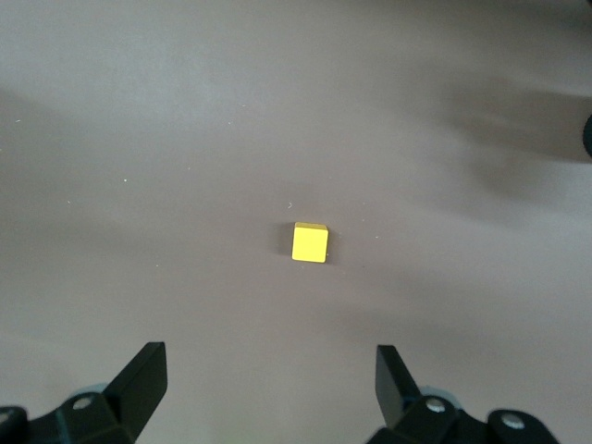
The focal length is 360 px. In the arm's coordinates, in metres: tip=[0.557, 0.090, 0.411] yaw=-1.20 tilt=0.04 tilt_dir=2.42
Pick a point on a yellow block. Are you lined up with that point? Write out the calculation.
Yellow block: at (311, 236)
Going straight down, the gripper lands at: (297, 230)
Gap right in the picture ≈ 0.020 m
Gap up in the picture ≈ -0.010 m
Picture right, in the arm's axes = (cos(yaw), sin(yaw)) = (cos(-1.20), sin(-1.20)) = (0.362, -0.932)
Picture up, in the arm's axes = (-sin(yaw), cos(yaw)) = (0.932, 0.362)
Move = gap right × picture right + gap up × picture up = 0.020 × (0.362, -0.932) + (-0.010) × (0.932, 0.362) = (-0.002, -0.022) m
Target = tip + move = (0.557, 0.090) + (-0.002, -0.022) = (0.555, 0.068) m
Distance to move = √((-0.002)² + (-0.022)²) = 0.022 m
Lined up (within 0.02 m)? 0.022 ≥ 0.02, so no
